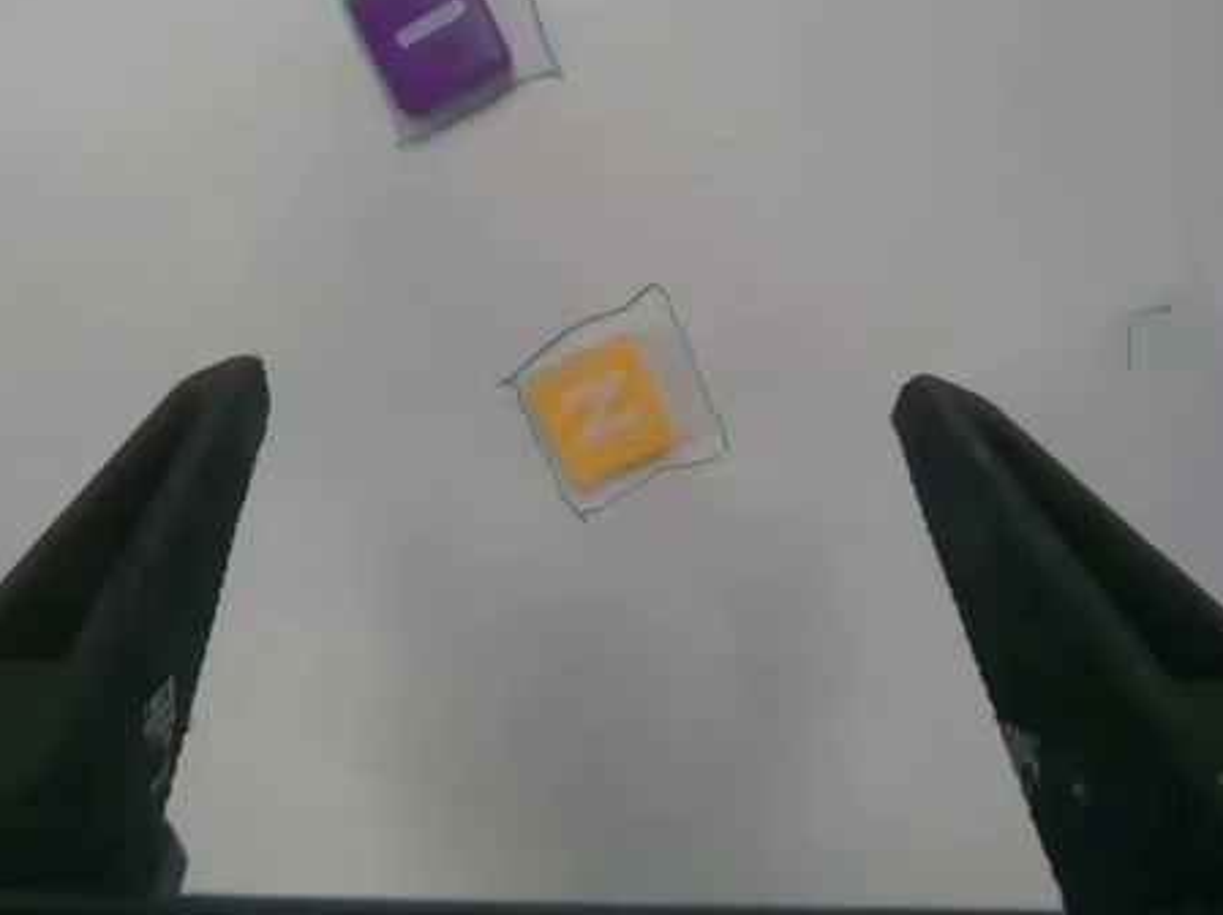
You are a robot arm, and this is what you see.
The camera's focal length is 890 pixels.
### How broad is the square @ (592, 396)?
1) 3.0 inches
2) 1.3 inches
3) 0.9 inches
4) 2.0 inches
2)

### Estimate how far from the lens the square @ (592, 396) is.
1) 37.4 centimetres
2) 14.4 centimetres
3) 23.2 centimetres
3)

